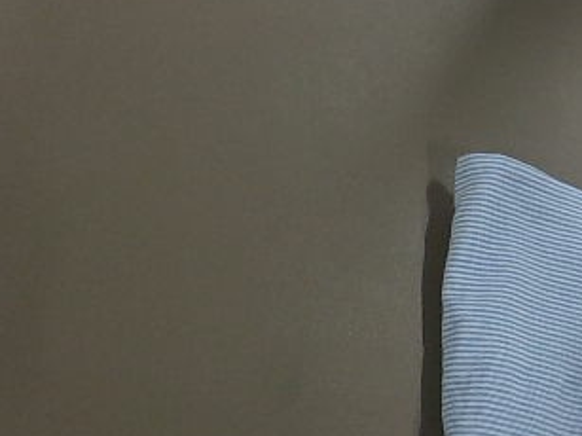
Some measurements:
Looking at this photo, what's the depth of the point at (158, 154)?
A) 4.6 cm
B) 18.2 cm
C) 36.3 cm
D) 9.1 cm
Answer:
C) 36.3 cm
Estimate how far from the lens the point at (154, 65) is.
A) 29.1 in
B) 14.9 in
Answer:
B) 14.9 in
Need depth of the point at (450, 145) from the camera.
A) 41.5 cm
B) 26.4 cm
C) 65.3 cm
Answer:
A) 41.5 cm
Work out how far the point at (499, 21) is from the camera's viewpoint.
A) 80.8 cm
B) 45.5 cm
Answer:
B) 45.5 cm
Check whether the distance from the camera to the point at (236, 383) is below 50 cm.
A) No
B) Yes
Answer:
B) Yes
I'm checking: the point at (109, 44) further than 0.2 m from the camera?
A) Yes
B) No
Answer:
A) Yes
